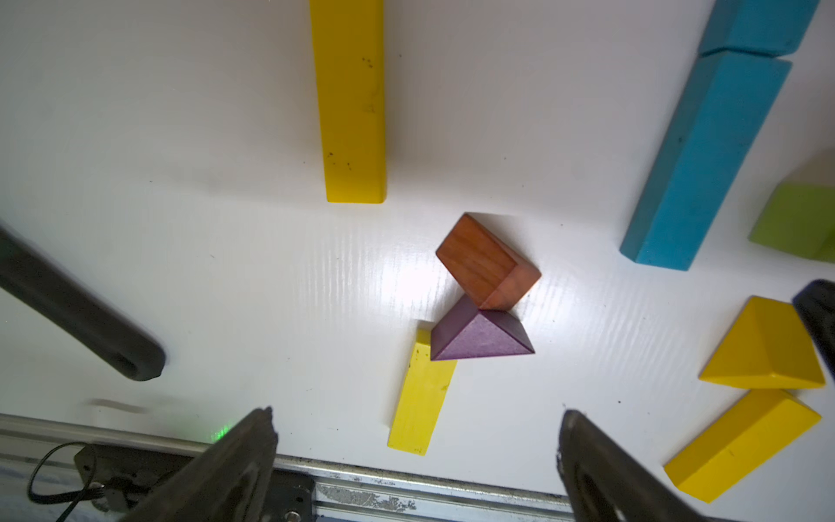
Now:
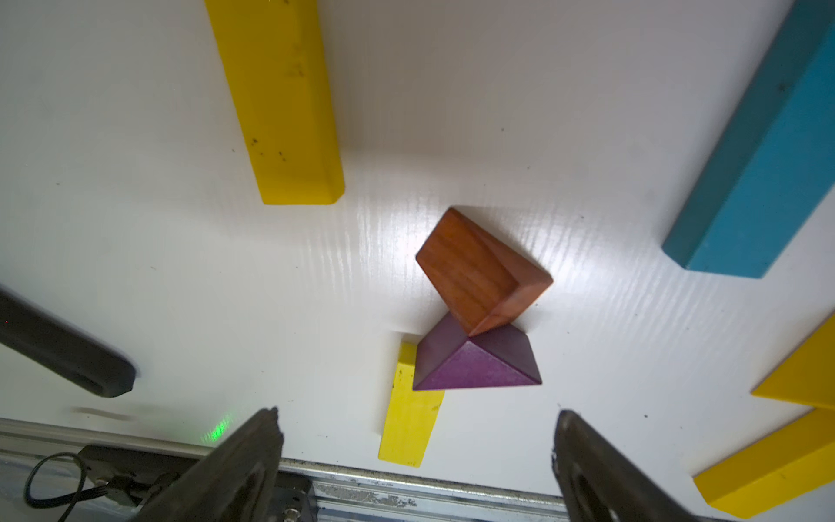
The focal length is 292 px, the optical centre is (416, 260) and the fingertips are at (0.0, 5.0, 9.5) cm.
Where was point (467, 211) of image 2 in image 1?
[478, 217]
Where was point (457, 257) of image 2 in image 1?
[470, 249]
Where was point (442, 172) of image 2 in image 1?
[462, 185]
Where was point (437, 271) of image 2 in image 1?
[453, 261]
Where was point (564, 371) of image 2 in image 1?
[552, 357]
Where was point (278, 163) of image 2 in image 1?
[345, 170]
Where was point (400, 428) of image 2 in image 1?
[411, 411]
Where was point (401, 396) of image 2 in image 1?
[416, 375]
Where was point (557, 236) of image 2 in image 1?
[543, 239]
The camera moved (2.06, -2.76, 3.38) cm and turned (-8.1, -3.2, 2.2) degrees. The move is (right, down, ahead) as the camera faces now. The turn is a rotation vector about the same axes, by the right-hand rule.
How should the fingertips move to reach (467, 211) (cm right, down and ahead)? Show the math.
In image 1: (478, 217)
Lens distortion: small
With the camera's turn undone = (478, 217) rotated by (8.1, 3.2, -2.2) degrees = (495, 170)
Shift in y = 170 − 211 = -41 px
Pixels from centre = 170 − 260 = -90 px
Depth = (focal length × move down − pixels from centre × move ahead) ÷ shift = (292 × (-2.76) − (-90) × 3.38) ÷ (-41) = (-805.92 − (-304.2)) ÷ (-41) = -501.72 ÷ (-41) = 12.2 cm
Right of the camera ≈ 2.1 cm
Down from the camera ≈ -1.9 cm
From the fingertips = (right, down, depth) − fingertips = (2.1, -1.9, 12.2) − (0.0, 5.0, 9.5) = (2.1, -6.9, 2.7) cm
Is that point where the fingertips would close? no
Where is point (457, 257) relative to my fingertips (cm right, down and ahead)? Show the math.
In image 1: (470, 249)
Lens distortion: small
With the camera's turn undone = (470, 249) rotated by (8.1, 3.2, -2.2) degrees = (487, 204)
Shift in y = 204 − 257 = -53 px
Pixels from centre = 204 − 260 = -56 px
Depth = (focal length × move down − pixels from centre × move ahead) ÷ shift = (292 × (-2.76) − (-56) × 3.38) ÷ (-53) = (-805.92 − (-189.28)) ÷ (-53) = -616.64 ÷ (-53) = 11.6 cm
Right of the camera = (x − centre x) × depth ÷ focal length = (457 − 416) × 11.6 ÷ 292 = 1.6 cm
Down from the camera = (y − centre y) × depth ÷ focal length = (257 − 260) × 11.6 ÷ 292 = -0.1 cm
From the fingertips = (right, down, depth) − fingertips = (1.6, -0.1, 11.6) − (0.0, 5.0, 9.5) = (1.6, -5.1, 2.1) cm
Is that point where the fingertips would close? no
